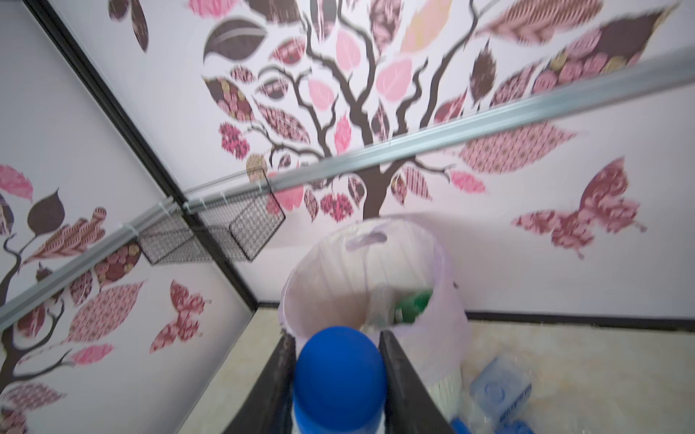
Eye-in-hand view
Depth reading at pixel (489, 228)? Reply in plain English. Roughly 49.8 centimeters.
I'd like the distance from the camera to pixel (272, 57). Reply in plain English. 45.2 centimeters.
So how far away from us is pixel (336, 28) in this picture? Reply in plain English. Roughly 39.5 centimeters.
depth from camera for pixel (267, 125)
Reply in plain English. Depth: 53.4 centimeters.
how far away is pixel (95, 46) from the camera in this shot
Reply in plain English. It's roughly 56.6 centimeters from the lens.
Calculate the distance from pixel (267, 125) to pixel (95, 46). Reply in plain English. Best guess: 45.1 centimeters.
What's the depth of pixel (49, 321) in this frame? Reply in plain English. 50.4 centimeters, roughly.
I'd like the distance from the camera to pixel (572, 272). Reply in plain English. About 48.1 centimeters from the camera.
